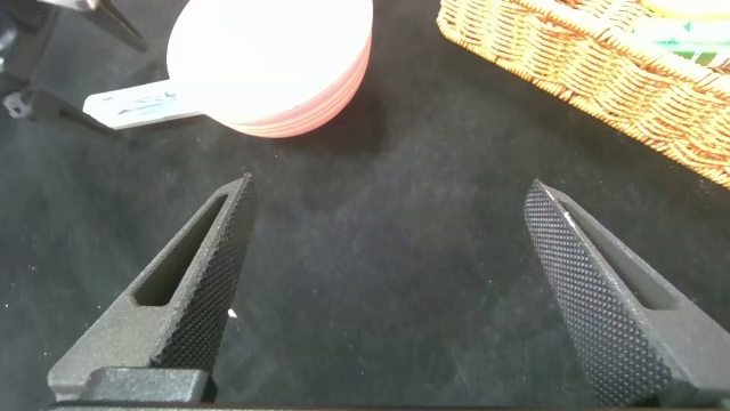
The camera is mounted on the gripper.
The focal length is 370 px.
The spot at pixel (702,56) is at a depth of 25 cm.
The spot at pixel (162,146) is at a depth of 33 cm.
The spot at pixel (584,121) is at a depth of 26 cm.
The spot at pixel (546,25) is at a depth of 23 cm.
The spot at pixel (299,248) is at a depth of 27 cm.
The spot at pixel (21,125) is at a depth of 37 cm.
